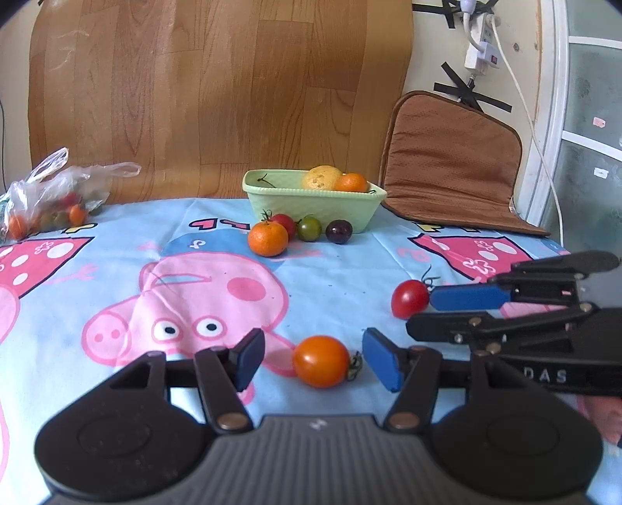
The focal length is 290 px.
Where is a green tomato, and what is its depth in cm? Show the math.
Pixel: (310, 228)
Opposite edges: (309, 215), (309, 241)
Span in pixels = 241 - 215 = 26 px
Physical span ≈ 2.9 cm
Depth = focal length × physical span / span in pixels = 290 × 2.9 / 26 = 32.3 cm
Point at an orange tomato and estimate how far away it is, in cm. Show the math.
Pixel: (320, 358)
Opposite edges: (292, 358), (349, 364)
Span in pixels = √((349 - 292)² + (364 - 358)²) = 57 px
Physical span ≈ 2.9 cm
Depth = focal length × physical span / span in pixels = 290 × 2.9 / 57 = 14.8 cm
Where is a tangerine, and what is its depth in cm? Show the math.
Pixel: (268, 237)
Opposite edges: (247, 235), (287, 241)
Span in pixels = √((287 - 247)² + (241 - 235)²) = 40 px
Physical span ≈ 3.8 cm
Depth = focal length × physical span / span in pixels = 290 × 3.8 / 40 = 27.6 cm
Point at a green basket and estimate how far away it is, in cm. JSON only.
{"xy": [286, 199], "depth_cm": 30.1}
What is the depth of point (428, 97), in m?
0.452
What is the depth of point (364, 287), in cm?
24.5
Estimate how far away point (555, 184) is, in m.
0.514
